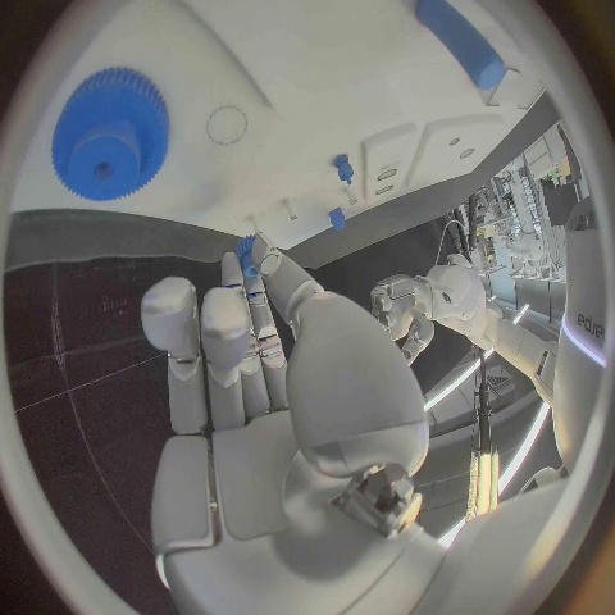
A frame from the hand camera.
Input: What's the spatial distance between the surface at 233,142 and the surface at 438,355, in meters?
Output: 1.605 m
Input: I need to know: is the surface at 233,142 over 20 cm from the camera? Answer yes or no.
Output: No
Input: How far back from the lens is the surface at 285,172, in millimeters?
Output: 131 mm
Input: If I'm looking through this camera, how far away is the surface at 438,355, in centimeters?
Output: 112.3 cm
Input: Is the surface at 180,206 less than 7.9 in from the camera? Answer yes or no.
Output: Yes
